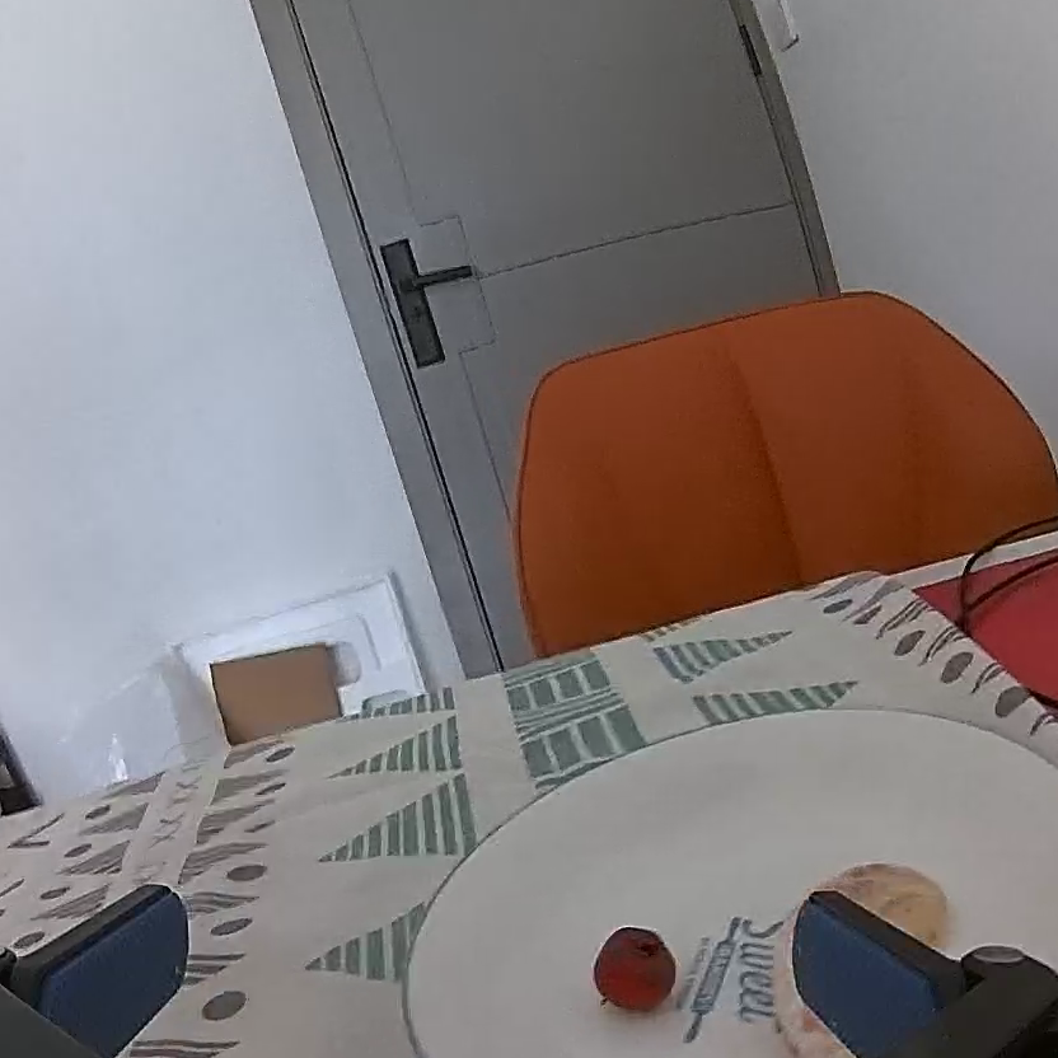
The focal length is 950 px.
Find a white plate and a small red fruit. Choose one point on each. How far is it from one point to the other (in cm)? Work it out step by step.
White plate: pixel (1031, 822), depth ≈ 24.9 cm
Small red fruit: pixel (633, 968), depth ≈ 26.7 cm
Gap in the image plane ≈ 12.8 cm
Depth gap = 26.7 − 24.9 = 1.8 cm
Total distance = √(gap in the image plane² + depth gap²) = √(12.8² + 1.8²) = 12.9 cm
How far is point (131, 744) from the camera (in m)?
1.689
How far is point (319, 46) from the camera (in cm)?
145.3
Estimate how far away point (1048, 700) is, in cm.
35.6
